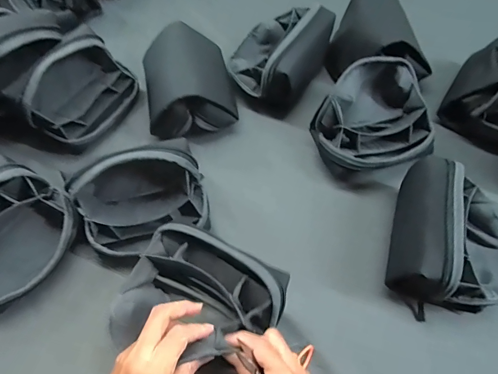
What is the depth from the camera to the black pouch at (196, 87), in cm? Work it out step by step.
Opposite edges: (180, 21), (180, 137)
Physical span parallel to the image plane ~ 18.6 cm
Span in the image = 137 - 21 = 116 px
Focal length ~ 340 px
Depth = focal length * physical span / span in the image = 340 * 18.6 / 116 = 54.5 cm
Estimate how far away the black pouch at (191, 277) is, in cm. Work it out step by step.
Opposite edges: (140, 256), (277, 325)
Physical span parallel to the image plane ~ 16.6 cm
Span in the image = sqrt((277 - 140)**2 + (325 - 256)**2) = 153 px
Depth = focal length * physical span / span in the image = 340 * 16.6 / 153 = 36.9 cm
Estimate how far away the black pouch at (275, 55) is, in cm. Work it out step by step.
Opposite edges: (325, 7), (255, 105)
Physical span parallel to the image plane ~ 20.4 cm
Span in the image = sqrt((325 - 255)**2 + (105 - 7)**2) = 120 px
Depth = focal length * physical span / span in the image = 340 * 20.4 / 120 = 57.8 cm
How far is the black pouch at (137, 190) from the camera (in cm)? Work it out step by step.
Opposite edges: (82, 220), (203, 176)
Physical span parallel to the image plane ~ 16.5 cm
Span in the image = sqrt((203 - 82)**2 + (220 - 176)**2) = 129 px
Depth = focal length * physical span / span in the image = 340 * 16.5 / 129 = 43.5 cm
